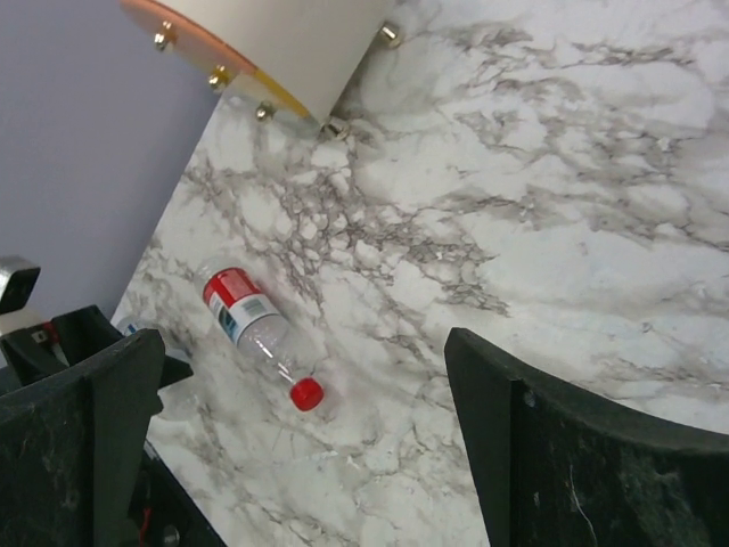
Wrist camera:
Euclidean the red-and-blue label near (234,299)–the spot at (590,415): 49.5 centimetres
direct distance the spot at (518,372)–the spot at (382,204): 45.0 centimetres
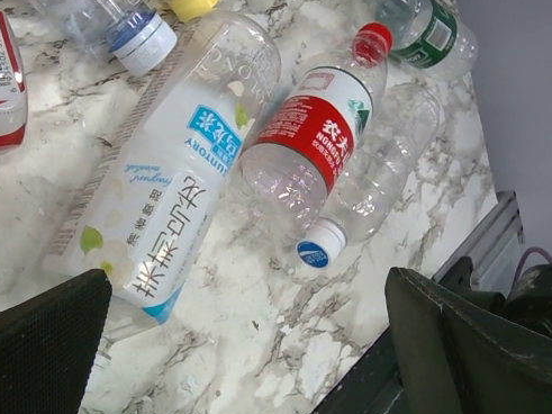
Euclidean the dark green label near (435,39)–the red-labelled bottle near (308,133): 24.1 centimetres
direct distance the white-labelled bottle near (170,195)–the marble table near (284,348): 18.7 centimetres
